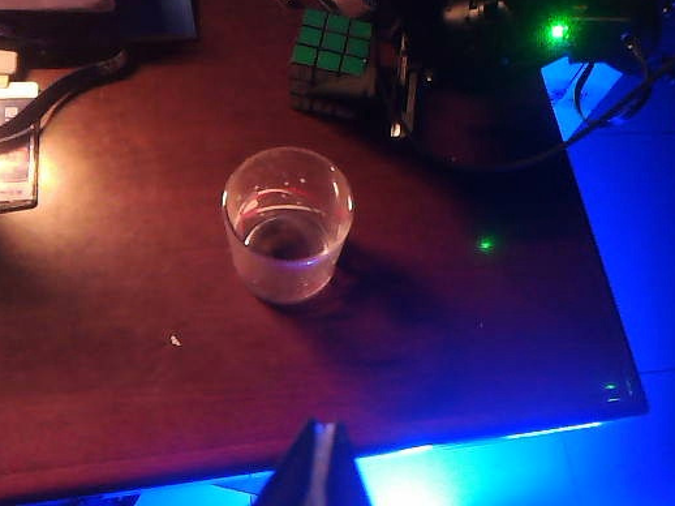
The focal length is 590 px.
What width must the gripper clear to close on the cup?
1. 0.035 m
2. 0.077 m
3. 0.007 m
4. 0.016 m
2
The cup is how far from the camera?
1. 1.898 m
2. 0.429 m
3. 0.903 m
4. 0.204 m
2
